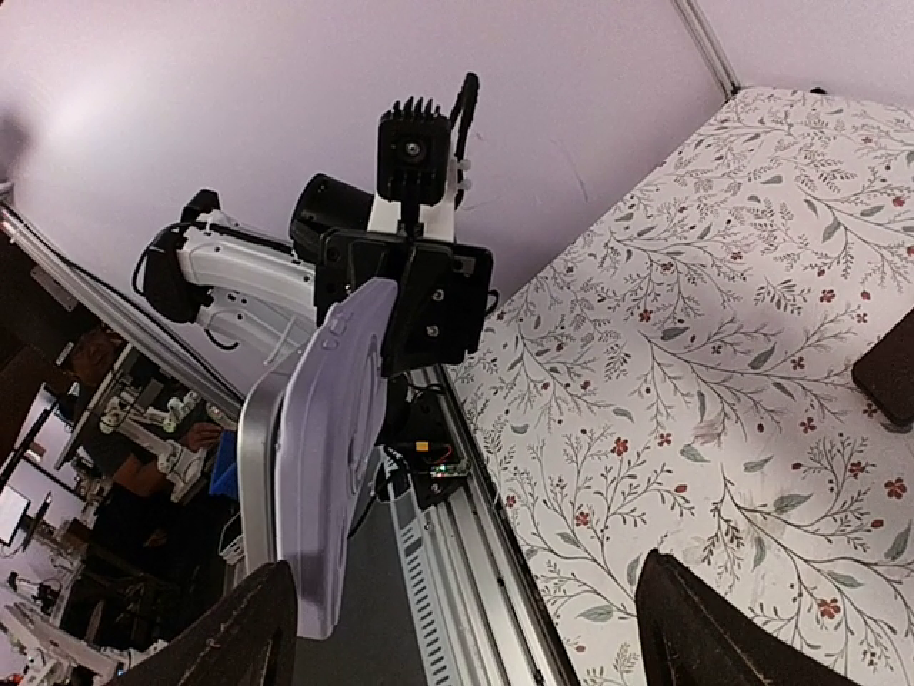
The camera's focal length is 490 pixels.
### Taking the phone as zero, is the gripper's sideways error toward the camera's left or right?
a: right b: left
b: left

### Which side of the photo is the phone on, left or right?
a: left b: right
b: right

